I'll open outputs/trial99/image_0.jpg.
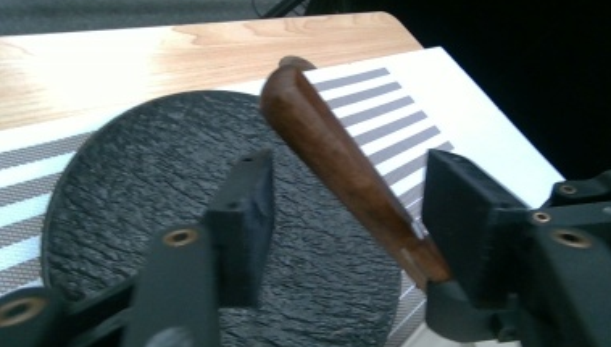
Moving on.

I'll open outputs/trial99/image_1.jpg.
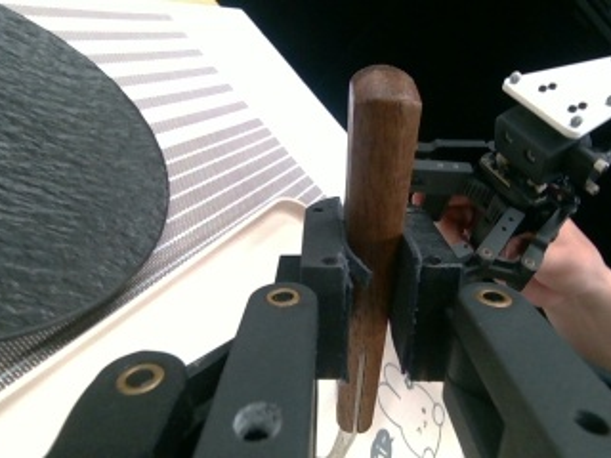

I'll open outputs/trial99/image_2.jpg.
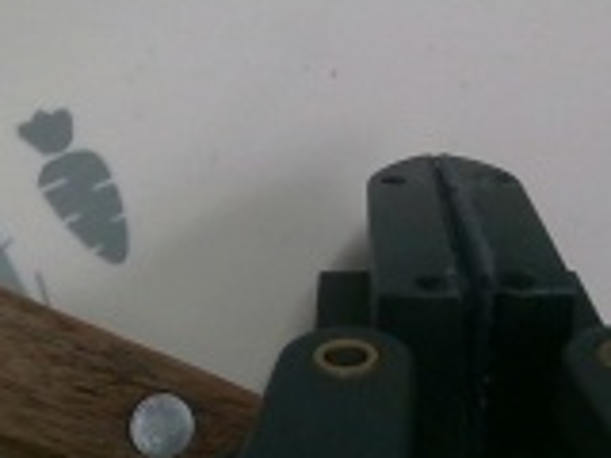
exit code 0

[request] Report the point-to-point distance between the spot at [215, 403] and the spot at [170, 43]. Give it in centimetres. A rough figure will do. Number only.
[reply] 5
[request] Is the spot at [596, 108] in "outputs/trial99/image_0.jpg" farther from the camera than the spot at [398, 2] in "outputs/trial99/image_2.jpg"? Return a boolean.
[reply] true
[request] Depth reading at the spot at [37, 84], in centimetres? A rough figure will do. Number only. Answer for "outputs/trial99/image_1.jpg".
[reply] 25
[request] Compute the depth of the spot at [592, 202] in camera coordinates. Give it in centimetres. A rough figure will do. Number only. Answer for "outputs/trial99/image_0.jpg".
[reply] 13
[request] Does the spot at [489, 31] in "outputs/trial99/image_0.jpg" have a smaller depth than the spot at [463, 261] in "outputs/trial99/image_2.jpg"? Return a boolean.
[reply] false
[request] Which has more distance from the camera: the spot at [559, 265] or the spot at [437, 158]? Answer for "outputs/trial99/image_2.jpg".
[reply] spot at [437, 158]
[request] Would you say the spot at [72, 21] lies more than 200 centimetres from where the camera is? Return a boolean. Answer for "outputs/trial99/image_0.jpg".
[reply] false
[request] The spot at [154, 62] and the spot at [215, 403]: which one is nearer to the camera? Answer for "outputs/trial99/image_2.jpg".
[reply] spot at [215, 403]
